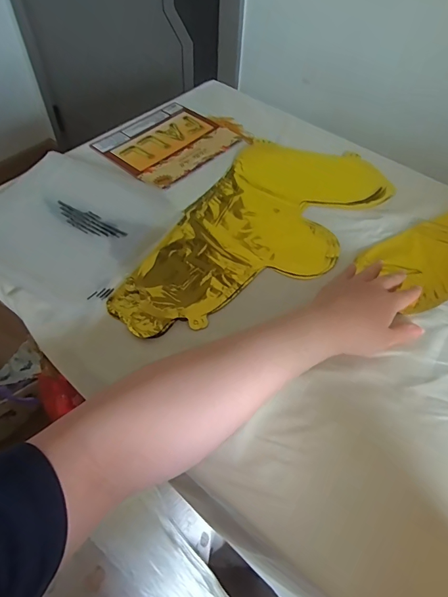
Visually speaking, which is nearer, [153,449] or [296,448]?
[153,449]

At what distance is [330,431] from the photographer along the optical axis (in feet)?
1.20

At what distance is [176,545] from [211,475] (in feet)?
0.73

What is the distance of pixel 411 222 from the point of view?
549mm

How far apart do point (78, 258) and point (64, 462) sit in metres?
0.27

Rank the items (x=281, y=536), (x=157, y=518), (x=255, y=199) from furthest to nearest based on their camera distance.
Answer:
1. (x=255, y=199)
2. (x=157, y=518)
3. (x=281, y=536)

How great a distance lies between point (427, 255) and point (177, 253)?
1.093 ft

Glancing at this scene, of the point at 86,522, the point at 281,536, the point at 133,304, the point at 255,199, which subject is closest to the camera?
the point at 86,522

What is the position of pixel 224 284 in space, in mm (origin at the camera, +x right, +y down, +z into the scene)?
(1, -17, 466)

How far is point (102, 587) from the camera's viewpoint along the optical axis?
447mm

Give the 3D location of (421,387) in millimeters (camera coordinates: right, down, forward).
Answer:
(205, 92, 400)

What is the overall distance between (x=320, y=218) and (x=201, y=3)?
2.367ft

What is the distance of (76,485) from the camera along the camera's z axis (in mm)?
280

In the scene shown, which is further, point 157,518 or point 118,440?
point 157,518

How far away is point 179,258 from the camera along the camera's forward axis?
0.48 metres

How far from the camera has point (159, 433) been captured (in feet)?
1.01

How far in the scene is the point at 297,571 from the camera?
1.086 ft

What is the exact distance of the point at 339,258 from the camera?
50.1 centimetres

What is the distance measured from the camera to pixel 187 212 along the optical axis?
0.54 metres

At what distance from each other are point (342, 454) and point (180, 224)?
13.26 inches

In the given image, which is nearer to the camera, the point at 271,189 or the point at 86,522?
the point at 86,522

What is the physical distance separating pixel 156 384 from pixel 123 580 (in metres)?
0.30

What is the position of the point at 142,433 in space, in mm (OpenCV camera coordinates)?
(-64, 107, 303)
